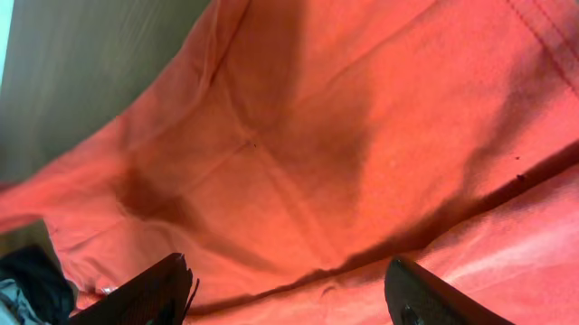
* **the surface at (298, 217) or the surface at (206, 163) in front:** The surface at (298, 217)
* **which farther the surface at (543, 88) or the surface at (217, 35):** The surface at (217, 35)
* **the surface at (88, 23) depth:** 31.7 cm
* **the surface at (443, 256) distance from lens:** 16.0 cm
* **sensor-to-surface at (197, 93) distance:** 24.3 cm
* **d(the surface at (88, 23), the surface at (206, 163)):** 22.3 cm
